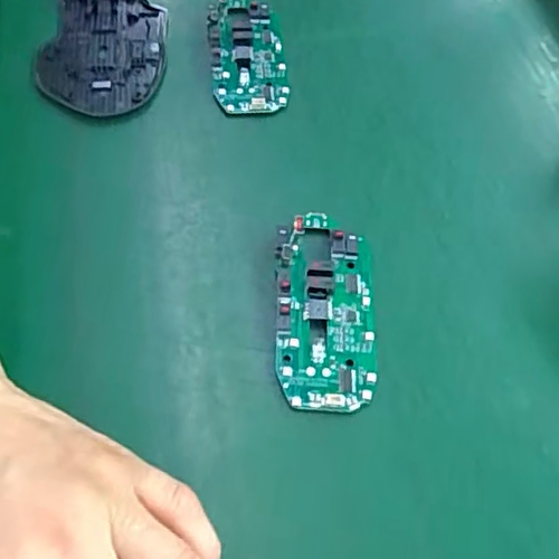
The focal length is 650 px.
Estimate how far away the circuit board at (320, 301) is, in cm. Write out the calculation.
Edges: (324, 214), (322, 412)
Actual span: about 9.2 cm
Span in the image = sqrt((324 - 322)^2 + (412 - 214)^2) = 198 px
Depth = focal length * actual span / span in the image = 650 * 9.2 / 198 = 30.2 cm
